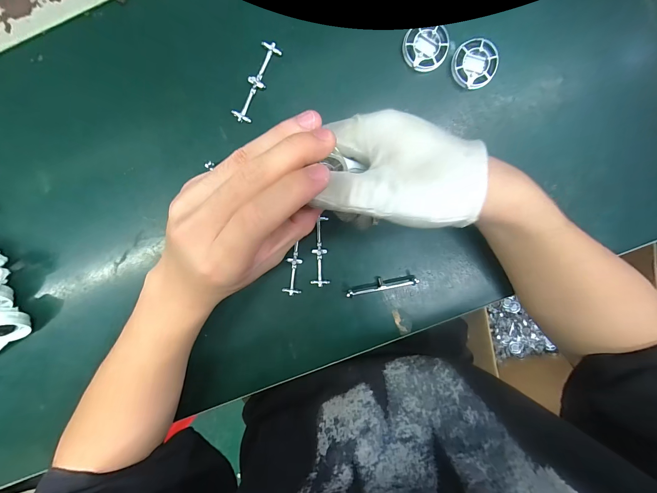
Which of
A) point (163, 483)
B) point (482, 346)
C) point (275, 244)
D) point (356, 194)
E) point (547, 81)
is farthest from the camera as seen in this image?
point (482, 346)

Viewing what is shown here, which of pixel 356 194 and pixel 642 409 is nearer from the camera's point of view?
pixel 356 194

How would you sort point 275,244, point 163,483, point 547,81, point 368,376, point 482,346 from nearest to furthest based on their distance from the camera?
1. point 275,244
2. point 163,483
3. point 547,81
4. point 368,376
5. point 482,346

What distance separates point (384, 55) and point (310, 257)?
19.8 centimetres

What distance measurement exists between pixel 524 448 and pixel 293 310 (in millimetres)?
228

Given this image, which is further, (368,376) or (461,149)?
(368,376)

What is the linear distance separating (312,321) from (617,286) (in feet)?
0.858

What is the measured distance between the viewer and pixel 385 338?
30.5cm

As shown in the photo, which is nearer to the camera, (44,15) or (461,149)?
(461,149)

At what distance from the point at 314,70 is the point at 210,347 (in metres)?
0.295

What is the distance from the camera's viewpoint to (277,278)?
291 millimetres

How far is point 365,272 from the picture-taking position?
0.296 meters

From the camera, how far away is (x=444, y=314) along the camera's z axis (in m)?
0.302

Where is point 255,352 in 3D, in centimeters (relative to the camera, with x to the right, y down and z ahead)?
(-7.9, 11.4, 31.0)

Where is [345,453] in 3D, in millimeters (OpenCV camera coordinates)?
(19, 222, 308)

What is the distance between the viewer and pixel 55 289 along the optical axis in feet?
1.006

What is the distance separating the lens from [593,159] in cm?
28.1

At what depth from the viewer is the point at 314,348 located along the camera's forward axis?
12.06 inches

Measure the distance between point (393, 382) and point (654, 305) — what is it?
24.2 centimetres

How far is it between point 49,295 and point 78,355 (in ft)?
0.238

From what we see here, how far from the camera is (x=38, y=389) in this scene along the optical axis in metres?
0.321

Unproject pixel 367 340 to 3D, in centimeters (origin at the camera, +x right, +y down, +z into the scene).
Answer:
(4.1, 10.1, 30.6)

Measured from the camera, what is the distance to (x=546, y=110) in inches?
10.69
